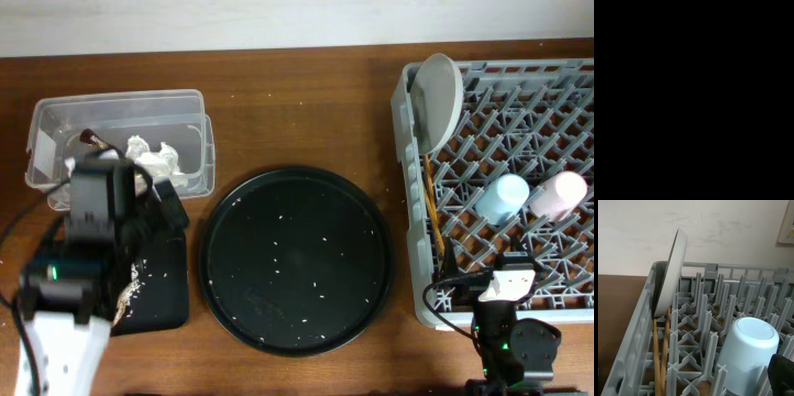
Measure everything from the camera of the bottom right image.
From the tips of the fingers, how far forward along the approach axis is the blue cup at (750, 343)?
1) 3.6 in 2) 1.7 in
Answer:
1) 3.6 in
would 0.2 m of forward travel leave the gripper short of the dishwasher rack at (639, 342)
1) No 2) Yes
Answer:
1) No
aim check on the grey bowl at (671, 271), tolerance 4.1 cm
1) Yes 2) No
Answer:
1) Yes
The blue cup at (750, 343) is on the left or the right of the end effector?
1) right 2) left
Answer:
1) right
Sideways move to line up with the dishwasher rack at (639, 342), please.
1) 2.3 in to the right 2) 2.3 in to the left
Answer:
2) 2.3 in to the left
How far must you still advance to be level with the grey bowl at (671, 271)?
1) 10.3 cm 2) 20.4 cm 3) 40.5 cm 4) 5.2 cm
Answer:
2) 20.4 cm
